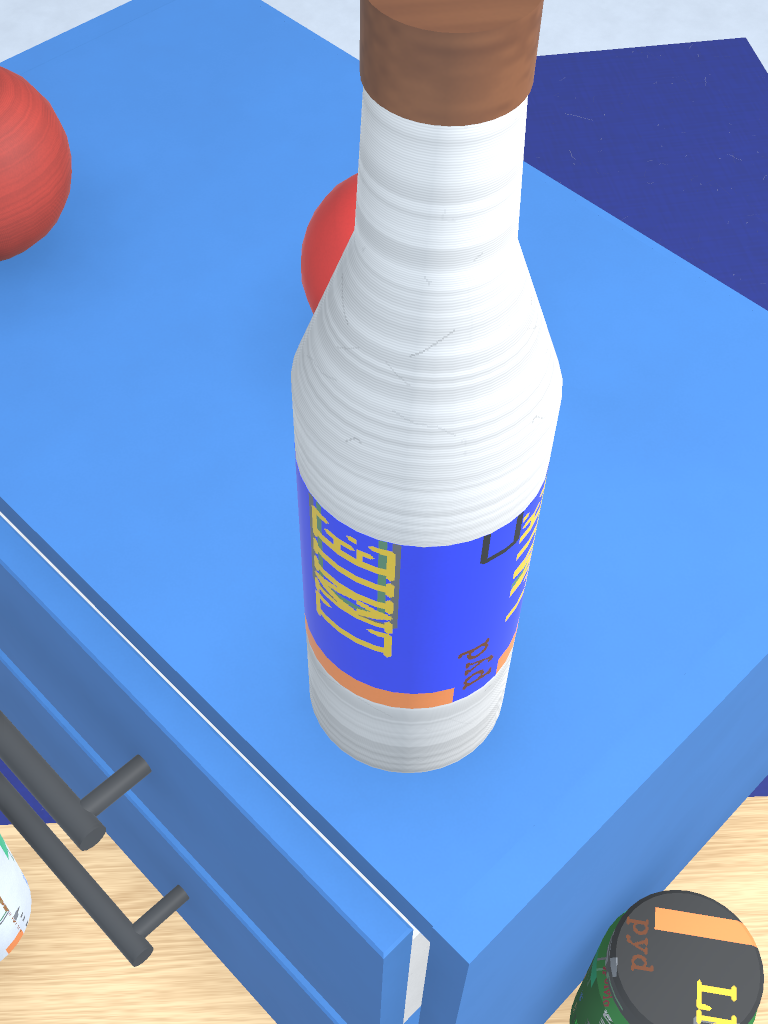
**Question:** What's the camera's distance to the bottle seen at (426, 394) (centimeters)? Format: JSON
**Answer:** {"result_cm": 24.8}

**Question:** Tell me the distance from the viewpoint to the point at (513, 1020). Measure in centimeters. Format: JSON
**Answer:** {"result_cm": 48.8}

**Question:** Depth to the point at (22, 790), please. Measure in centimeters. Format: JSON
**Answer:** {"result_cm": 65.1}

